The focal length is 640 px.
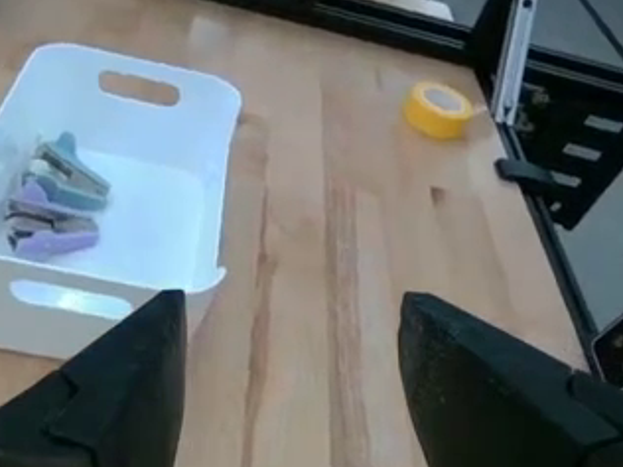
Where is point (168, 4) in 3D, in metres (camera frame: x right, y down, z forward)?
(-0.154, -0.246, 0.662)

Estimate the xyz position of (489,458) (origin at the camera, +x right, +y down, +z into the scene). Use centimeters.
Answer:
(2.1, 2.7, 8.0)

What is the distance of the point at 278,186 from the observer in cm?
50.0

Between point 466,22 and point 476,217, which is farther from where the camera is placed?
point 466,22

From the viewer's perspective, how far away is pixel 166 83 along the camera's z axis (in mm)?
426

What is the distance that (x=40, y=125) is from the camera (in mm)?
409

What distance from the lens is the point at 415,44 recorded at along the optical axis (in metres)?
0.748

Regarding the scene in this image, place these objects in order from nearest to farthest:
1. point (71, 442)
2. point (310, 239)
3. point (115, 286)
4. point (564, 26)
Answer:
1. point (71, 442)
2. point (115, 286)
3. point (310, 239)
4. point (564, 26)

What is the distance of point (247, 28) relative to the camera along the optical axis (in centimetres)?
67.2

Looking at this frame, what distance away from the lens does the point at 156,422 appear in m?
0.082

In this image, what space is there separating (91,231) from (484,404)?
342 mm

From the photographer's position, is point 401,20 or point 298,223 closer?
point 298,223

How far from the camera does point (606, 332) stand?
45.1cm

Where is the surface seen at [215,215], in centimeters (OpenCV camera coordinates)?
(-5.8, -1.1, 37.7)

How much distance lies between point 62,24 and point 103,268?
1.022 ft

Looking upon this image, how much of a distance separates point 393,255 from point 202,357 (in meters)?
0.177

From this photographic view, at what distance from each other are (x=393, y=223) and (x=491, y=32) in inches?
13.57

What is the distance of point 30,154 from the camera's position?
1.319 ft

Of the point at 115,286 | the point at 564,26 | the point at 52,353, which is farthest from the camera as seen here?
the point at 564,26

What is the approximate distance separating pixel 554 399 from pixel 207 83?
385mm

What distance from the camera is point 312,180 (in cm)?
51.7

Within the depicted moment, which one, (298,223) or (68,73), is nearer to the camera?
(68,73)
